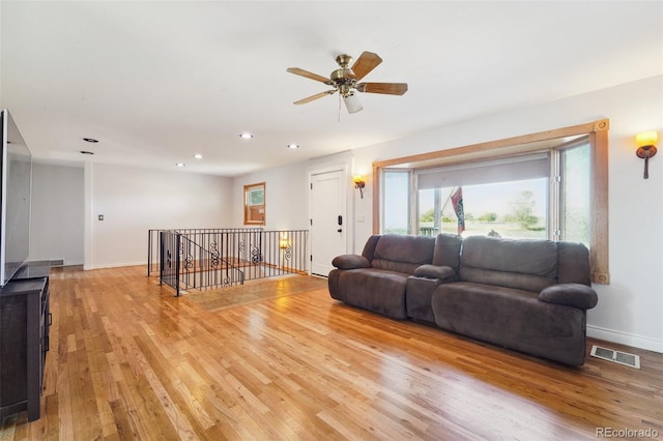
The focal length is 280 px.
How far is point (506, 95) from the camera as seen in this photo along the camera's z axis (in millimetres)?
2848

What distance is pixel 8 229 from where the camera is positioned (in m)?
1.71

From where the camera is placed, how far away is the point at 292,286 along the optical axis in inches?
190

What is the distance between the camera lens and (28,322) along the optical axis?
1.61 m

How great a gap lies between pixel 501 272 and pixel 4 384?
3.96 m

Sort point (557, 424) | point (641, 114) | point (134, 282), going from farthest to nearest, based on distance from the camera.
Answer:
point (134, 282) → point (641, 114) → point (557, 424)

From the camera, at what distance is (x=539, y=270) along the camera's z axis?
9.22 feet

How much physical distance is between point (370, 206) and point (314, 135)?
4.85 feet

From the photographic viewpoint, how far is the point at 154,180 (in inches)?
280

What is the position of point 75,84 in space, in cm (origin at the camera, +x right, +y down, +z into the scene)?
(-234, -124, 256)

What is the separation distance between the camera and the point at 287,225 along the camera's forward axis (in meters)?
6.67

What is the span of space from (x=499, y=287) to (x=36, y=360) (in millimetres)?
3640

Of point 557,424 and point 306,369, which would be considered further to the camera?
point 306,369

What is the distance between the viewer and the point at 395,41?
6.48 ft

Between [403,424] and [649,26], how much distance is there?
2.95 m

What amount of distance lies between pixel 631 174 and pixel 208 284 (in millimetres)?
5767

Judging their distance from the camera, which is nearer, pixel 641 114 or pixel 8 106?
pixel 641 114

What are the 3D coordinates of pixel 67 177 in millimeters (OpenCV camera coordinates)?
(-6208, -1012, 6613)

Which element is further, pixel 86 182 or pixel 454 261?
pixel 86 182

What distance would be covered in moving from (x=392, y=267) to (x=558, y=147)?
2.47 metres

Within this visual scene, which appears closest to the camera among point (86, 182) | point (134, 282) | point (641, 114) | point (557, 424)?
point (557, 424)

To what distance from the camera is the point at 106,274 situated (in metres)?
5.64

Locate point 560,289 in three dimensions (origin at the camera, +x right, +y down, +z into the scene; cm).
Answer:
(188, 57, 230)
